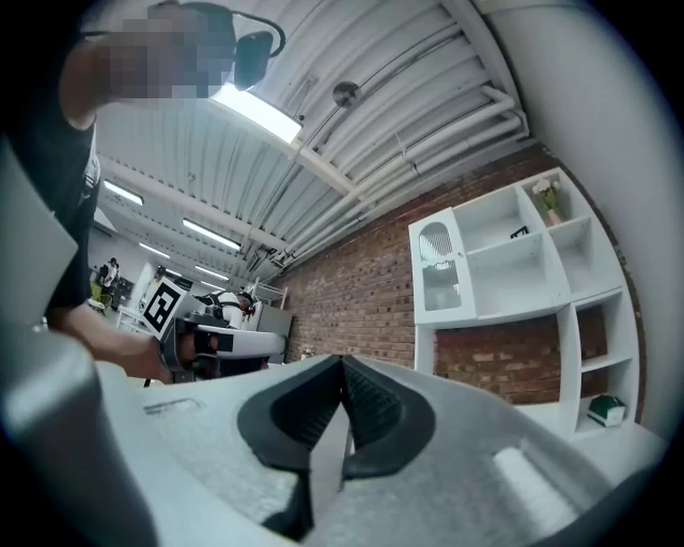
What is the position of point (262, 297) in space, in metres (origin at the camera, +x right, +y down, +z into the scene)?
(-1.756, 0.559, 3.355)

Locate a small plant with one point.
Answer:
[548, 193]

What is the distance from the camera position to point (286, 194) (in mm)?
2208

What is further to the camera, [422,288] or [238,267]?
[238,267]

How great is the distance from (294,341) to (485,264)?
2474 mm

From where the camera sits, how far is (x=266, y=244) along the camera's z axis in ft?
10.270

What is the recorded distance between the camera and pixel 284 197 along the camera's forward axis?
2.244 metres

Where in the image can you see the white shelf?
(512,268)

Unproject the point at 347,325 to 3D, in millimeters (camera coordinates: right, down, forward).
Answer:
(69, 545, 1609)

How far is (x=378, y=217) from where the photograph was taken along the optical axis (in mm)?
1897

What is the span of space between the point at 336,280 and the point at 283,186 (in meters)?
1.525

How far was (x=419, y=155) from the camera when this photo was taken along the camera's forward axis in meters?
1.097

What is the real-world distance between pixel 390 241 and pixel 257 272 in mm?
3985

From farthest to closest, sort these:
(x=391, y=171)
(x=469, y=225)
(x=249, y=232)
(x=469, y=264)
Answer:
(x=249, y=232)
(x=391, y=171)
(x=469, y=225)
(x=469, y=264)

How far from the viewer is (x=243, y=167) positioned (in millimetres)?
1769

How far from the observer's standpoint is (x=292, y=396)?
62mm

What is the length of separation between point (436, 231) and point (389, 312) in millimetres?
746

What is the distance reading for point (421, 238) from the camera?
3.073 feet

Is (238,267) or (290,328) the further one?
(238,267)
